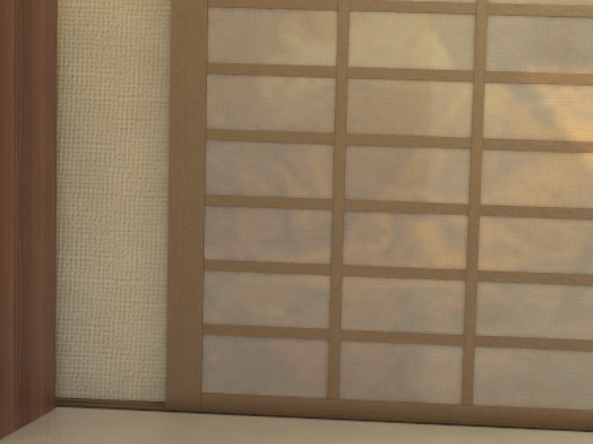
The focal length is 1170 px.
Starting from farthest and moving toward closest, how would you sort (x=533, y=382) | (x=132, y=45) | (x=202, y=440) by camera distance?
(x=132, y=45) → (x=533, y=382) → (x=202, y=440)

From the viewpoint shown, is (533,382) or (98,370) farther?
(98,370)

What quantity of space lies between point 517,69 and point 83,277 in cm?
138

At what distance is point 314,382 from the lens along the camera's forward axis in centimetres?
326

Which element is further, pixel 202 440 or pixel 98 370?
pixel 98 370

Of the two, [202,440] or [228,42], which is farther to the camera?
[228,42]

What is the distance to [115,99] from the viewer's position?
3.42 metres

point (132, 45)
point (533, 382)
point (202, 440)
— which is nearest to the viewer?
point (202, 440)

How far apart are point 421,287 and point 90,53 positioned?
3.79 feet

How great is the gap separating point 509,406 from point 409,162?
0.73m

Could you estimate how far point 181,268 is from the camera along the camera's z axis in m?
3.30

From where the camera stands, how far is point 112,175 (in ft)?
11.3

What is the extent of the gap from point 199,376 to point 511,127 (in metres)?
1.11

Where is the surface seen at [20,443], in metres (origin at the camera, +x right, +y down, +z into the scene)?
(-0.67, 0.54, 2.92)

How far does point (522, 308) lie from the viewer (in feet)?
10.3

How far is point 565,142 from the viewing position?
3.10 m

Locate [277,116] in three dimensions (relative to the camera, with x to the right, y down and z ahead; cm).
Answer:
(-5, -29, 324)

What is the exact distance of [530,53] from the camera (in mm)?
3112

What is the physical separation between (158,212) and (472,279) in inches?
36.4

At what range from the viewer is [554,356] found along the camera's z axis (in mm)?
3145

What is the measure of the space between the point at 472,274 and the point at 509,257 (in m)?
0.11

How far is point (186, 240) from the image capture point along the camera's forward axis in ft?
10.8

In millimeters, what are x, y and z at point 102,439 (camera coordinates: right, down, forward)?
(-479, 541, 2962)
